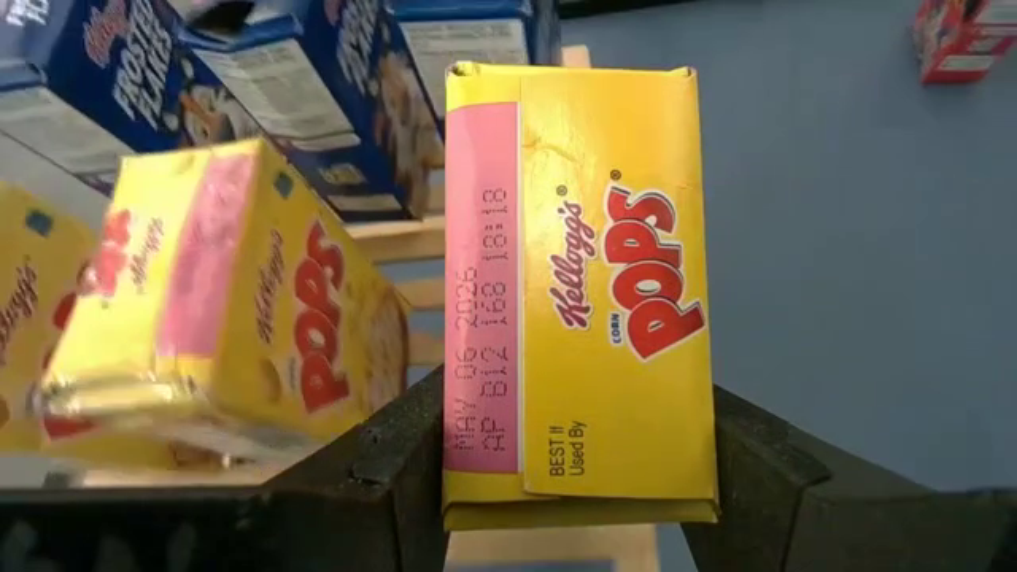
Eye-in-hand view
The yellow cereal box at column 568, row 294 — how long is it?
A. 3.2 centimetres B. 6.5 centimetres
B

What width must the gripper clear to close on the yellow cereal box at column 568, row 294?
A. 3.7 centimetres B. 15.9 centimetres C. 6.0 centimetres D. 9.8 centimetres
A

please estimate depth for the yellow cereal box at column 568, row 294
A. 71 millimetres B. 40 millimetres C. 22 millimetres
A

